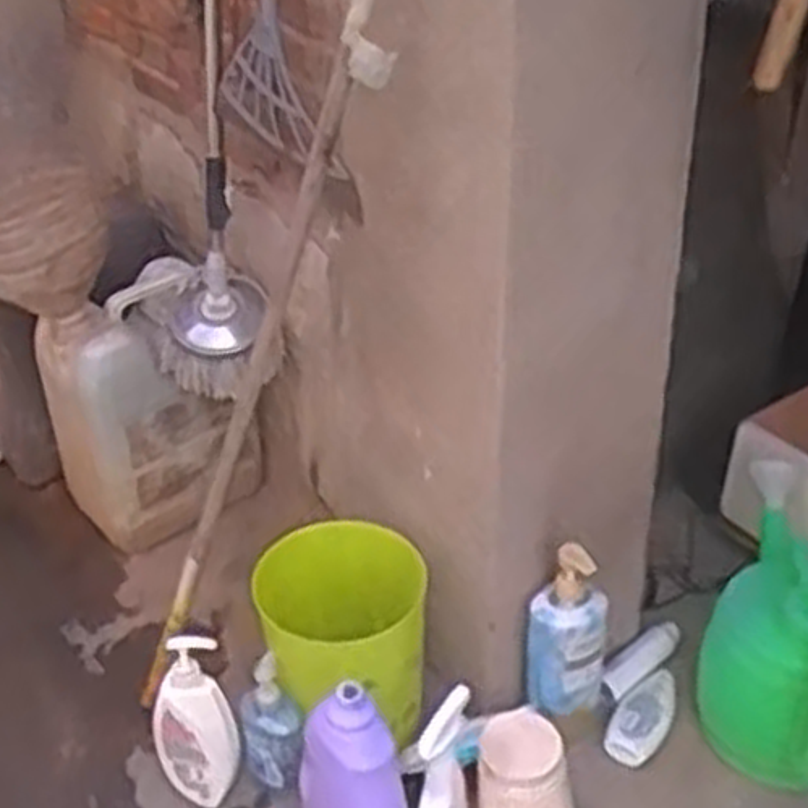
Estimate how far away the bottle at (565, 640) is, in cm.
154.9
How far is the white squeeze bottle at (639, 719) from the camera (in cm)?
163.2
